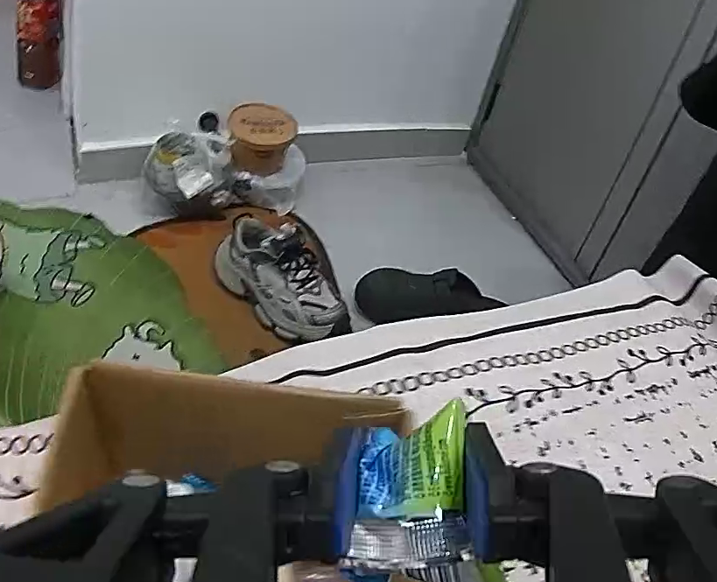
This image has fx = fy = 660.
If I'm looking through this camera, how far away is the open cardboard box @ <191, 416> (centimeters)? Just the number.
Answer:
29.5
The green rug @ <86, 295> vs the point at <614, 466>, which is nearer the lens?
Answer:
point at <614, 466>
Is the point at <375, 167> farther from the camera than the point at <258, 61>, or is it the other way around?
Answer:
point at <375, 167>
If I'm looking through this camera, how far away is the point at <133, 192> (centimeters)? Just the number.
Answer:
123.1
From the camera, how far is the point at <126, 550> (centimeters)? Just the number.
Answer:
7.6
Give the 3D distance separating the open cardboard box @ <191, 416> and the green rug @ <86, 295>. Report lengths in centimeters. Just the number.
Answer:
81.0
